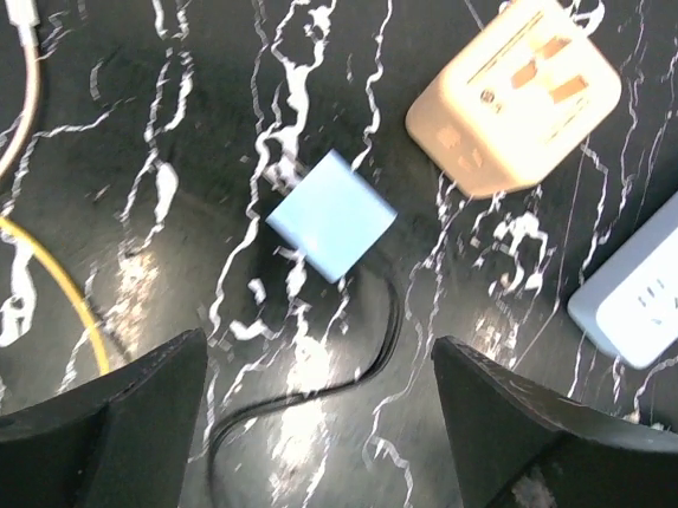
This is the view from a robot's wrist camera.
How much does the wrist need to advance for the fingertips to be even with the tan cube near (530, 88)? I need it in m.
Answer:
0.086 m
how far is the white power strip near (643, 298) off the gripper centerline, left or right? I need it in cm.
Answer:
right by 15.8 cm
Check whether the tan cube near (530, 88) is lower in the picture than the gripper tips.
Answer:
no
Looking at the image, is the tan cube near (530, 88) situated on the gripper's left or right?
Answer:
right
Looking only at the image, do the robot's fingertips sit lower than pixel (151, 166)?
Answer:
yes
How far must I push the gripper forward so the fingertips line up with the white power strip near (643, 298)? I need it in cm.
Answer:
6.2 cm
